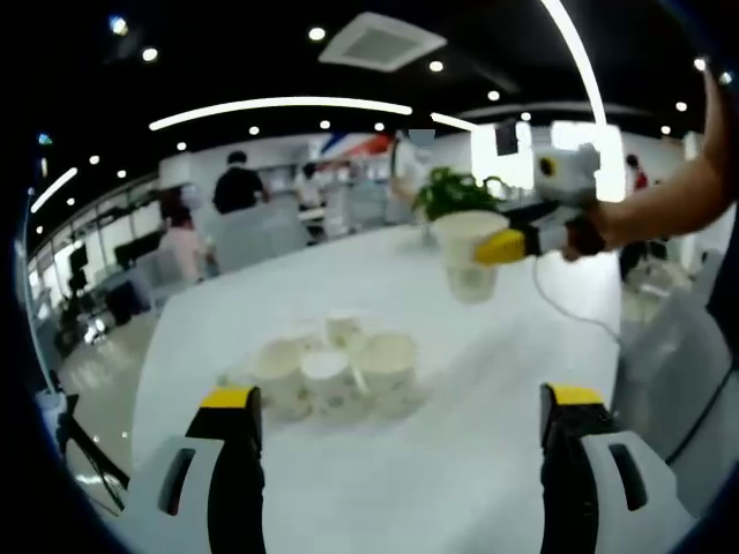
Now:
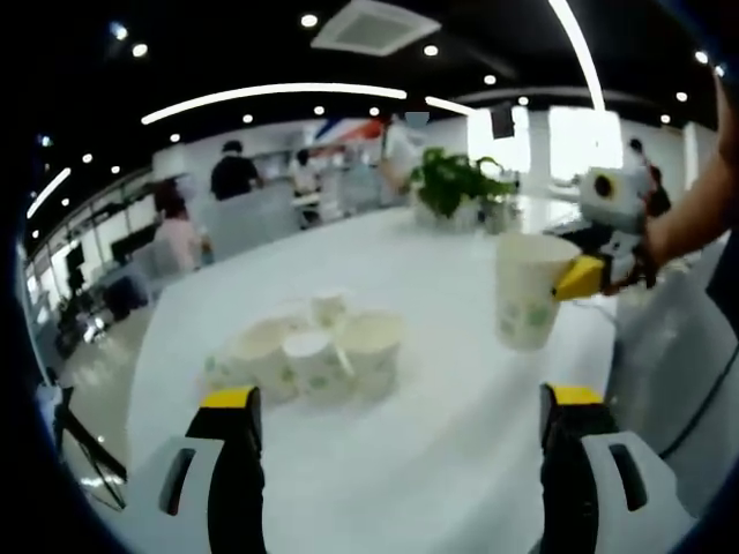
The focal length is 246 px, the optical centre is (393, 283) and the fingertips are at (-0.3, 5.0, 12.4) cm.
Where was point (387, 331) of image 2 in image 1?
[403, 353]
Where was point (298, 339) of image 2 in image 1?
[314, 361]
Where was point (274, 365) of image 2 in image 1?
[290, 385]
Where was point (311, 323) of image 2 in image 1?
[325, 343]
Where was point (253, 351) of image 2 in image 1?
[270, 371]
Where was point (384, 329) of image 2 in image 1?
[400, 350]
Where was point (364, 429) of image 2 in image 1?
[379, 446]
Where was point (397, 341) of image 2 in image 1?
[413, 362]
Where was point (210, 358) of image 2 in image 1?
[223, 374]
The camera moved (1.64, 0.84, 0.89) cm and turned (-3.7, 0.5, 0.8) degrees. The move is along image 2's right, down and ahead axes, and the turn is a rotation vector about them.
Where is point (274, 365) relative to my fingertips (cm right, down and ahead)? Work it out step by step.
Match in image 1: (290, 385)
Lens distortion: too large to triangulate
Estimated depth ~ 23.5 cm
Right of the camera ~ -12.9 cm
Down from the camera ~ 8.9 cm
Offset = (right, down, depth) - fingertips = (-12.9, 8.9, 23.5) - (-0.3, 5.0, 12.4) = (-12.6, 3.9, 11.1) cm
Between the fingers? no
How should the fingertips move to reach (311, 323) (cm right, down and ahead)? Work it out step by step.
Match in image 1: (325, 343)
Lens distortion: too large to triangulate
Estimated depth ~ 31.7 cm
Right of the camera ~ -11.1 cm
Down from the camera ~ 5.4 cm
Offset = (right, down, depth) - fingertips = (-11.1, 5.4, 31.7) - (-0.3, 5.0, 12.4) = (-10.8, 0.4, 19.3) cm
Between the fingers? no
